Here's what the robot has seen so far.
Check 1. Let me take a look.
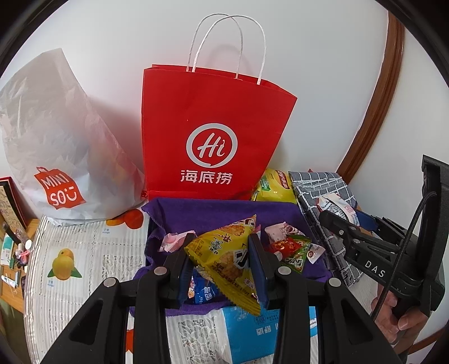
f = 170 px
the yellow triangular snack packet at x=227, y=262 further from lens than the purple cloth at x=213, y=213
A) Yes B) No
B)
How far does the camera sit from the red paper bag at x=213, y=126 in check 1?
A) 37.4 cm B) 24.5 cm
B)
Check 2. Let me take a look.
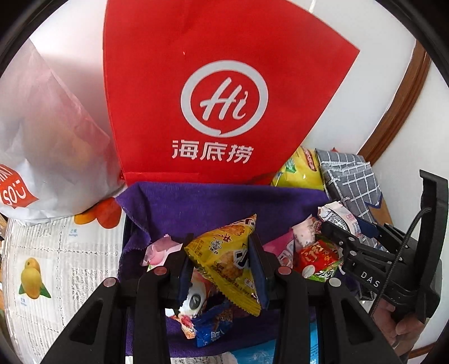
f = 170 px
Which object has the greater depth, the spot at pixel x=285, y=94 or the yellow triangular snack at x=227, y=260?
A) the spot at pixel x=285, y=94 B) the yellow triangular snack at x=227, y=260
A)
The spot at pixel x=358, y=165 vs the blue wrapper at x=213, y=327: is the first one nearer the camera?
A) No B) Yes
A)
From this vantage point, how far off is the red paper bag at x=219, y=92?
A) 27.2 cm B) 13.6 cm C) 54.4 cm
B)
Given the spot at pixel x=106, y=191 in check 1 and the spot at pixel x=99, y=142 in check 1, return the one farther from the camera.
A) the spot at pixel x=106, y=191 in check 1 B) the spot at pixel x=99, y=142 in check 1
A)
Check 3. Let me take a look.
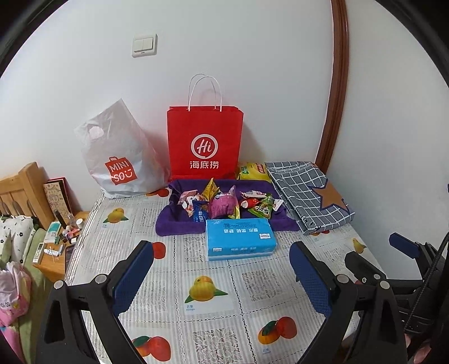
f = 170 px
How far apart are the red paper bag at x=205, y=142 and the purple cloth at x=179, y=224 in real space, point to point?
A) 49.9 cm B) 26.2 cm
B)
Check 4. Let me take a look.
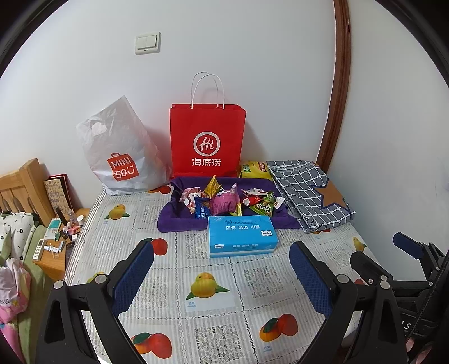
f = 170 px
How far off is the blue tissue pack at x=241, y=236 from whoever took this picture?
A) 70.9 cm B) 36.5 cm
B)
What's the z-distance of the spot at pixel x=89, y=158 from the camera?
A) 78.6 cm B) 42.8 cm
B)
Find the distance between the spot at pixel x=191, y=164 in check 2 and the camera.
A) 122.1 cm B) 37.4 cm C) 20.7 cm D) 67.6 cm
C)
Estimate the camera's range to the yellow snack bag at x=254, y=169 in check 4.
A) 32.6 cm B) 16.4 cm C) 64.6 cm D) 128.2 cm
C)
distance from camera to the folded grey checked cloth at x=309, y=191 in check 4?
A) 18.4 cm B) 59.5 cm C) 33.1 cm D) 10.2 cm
B)
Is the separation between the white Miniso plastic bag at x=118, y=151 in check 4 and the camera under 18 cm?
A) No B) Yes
A)
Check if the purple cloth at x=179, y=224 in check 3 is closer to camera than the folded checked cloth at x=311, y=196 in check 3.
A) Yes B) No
A)
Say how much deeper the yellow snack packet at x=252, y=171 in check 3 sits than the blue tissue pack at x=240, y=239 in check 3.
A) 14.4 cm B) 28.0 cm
B)
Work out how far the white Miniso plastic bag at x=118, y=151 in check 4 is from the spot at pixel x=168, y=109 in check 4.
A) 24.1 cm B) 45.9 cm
A)
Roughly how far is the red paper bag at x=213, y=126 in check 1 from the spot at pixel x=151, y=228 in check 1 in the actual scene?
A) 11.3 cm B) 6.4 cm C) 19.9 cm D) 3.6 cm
C)
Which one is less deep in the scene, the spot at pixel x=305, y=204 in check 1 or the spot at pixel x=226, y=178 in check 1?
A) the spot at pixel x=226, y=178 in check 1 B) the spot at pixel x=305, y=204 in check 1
A)
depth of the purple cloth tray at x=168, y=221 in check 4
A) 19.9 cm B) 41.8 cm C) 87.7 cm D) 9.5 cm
B)
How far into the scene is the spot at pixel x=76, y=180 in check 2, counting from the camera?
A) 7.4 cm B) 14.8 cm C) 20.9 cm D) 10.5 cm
B)
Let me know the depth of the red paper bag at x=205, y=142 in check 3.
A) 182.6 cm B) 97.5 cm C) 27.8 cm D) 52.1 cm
D)
